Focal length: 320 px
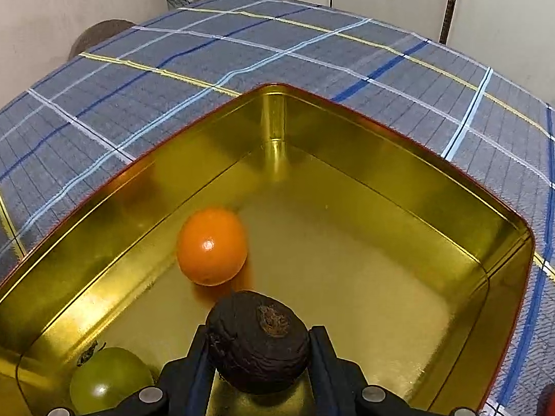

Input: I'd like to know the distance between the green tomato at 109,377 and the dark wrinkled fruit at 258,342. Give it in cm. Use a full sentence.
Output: The actual distance between the green tomato at 109,377 and the dark wrinkled fruit at 258,342 is close to 6.1 centimeters.
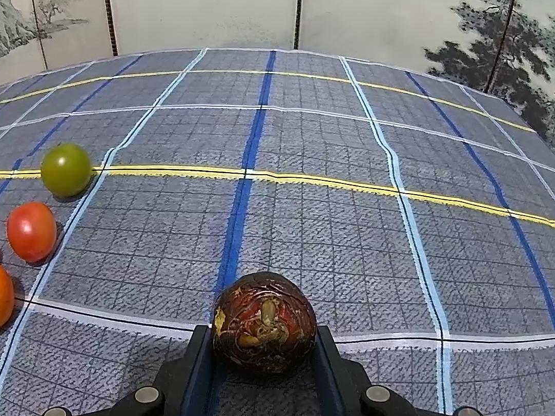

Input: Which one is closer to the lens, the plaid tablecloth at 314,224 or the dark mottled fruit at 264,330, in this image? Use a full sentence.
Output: When the plaid tablecloth at 314,224 and the dark mottled fruit at 264,330 are compared by distance to the camera, the closer is the dark mottled fruit.
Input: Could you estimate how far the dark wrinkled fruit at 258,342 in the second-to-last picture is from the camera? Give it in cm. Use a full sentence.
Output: The z-distance from the camera to the dark wrinkled fruit at 258,342 in the second-to-last picture is 10.1 centimeters.
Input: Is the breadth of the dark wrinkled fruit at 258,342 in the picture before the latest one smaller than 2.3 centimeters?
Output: no
